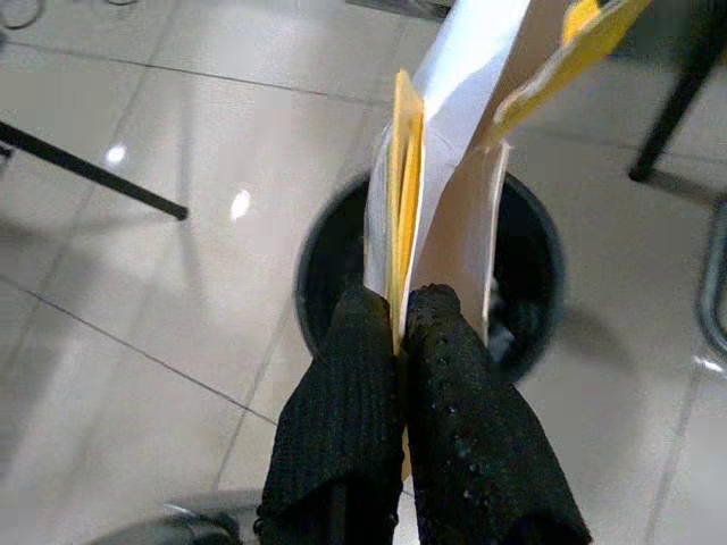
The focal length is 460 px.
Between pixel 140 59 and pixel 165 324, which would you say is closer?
pixel 165 324

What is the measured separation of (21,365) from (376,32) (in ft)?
3.19

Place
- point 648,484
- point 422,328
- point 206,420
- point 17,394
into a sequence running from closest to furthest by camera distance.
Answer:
point 422,328 → point 648,484 → point 206,420 → point 17,394

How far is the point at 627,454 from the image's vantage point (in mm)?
558

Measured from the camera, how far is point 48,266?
0.98 metres

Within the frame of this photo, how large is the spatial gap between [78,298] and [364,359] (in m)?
1.04

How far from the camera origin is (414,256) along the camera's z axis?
0.09 m

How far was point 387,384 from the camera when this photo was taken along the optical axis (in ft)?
0.21

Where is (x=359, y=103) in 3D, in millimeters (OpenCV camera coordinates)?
(-10, -291, 819)

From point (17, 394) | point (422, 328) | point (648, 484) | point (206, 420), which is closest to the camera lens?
point (422, 328)

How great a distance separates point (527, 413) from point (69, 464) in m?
1.03

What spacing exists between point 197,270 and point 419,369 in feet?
2.75

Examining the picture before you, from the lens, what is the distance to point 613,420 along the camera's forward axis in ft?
1.87

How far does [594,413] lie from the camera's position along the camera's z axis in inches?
22.75

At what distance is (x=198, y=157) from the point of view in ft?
2.98

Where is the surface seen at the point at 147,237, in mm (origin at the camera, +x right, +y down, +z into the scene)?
(-430, -58, 904)

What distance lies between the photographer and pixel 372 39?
0.84 metres

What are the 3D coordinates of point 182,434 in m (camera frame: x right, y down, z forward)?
(-0.311, 0.285, 0.779)

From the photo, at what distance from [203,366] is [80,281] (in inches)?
14.43

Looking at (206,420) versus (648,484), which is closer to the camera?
(648,484)

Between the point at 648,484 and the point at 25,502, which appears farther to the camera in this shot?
the point at 25,502

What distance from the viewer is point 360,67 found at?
83.6 centimetres
